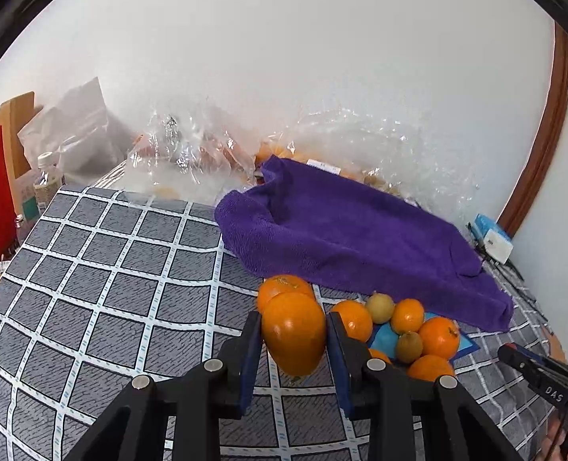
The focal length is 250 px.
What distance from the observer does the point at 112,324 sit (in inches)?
4.83

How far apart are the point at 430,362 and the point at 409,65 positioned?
53.0 centimetres

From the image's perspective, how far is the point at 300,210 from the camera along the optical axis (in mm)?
304

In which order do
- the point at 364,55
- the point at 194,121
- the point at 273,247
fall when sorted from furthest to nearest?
the point at 364,55 → the point at 194,121 → the point at 273,247

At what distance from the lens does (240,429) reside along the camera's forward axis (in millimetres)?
95

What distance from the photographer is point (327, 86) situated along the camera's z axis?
41.7 cm

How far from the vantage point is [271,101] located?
434 millimetres

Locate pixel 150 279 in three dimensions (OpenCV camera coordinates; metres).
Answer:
(-0.101, 0.035, 0.163)

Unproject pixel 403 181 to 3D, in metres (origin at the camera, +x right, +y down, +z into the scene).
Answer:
(0.228, -0.099, 0.424)

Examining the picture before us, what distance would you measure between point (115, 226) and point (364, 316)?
22.7 cm

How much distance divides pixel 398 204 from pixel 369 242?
0.133 metres

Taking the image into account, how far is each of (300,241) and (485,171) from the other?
0.630 metres

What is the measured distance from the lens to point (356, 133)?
16.71 inches

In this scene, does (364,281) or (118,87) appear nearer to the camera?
(364,281)

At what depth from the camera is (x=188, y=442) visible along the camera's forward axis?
3.9 cm

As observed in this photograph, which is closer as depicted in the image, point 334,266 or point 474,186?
point 334,266

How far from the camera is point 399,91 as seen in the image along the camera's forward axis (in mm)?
411

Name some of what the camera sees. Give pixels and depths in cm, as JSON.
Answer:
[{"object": "purple terry towel", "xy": [349, 235], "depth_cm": 28.7}, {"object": "large glossy orange fruit", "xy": [294, 332], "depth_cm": 9.4}]
